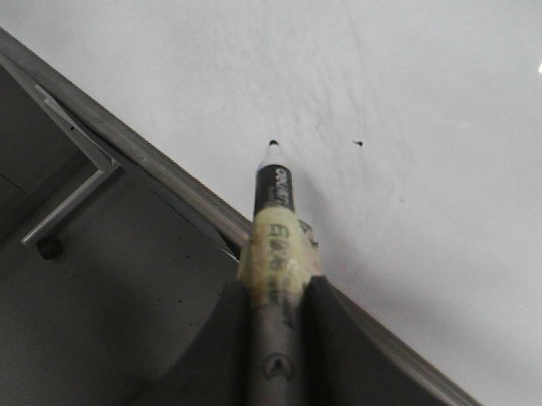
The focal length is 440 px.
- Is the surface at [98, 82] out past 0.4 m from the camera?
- Nope
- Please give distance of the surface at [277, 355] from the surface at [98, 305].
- 1.183 m
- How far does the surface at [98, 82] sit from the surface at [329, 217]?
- 0.198 m
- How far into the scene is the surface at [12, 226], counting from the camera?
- 1.282 m
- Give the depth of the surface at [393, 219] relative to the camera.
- 0.222 m
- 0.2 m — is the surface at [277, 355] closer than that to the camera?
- Yep
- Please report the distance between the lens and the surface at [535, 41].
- 0.165 m
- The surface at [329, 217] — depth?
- 0.245 m
